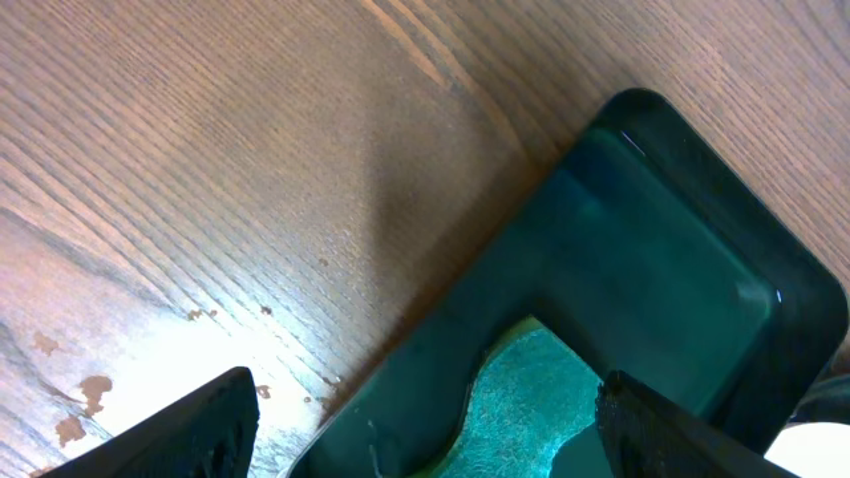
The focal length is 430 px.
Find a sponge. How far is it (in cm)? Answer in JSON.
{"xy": [518, 398], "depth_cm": 21.4}
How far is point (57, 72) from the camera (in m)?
0.212
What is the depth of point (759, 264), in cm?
26.6
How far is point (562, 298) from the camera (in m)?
0.249
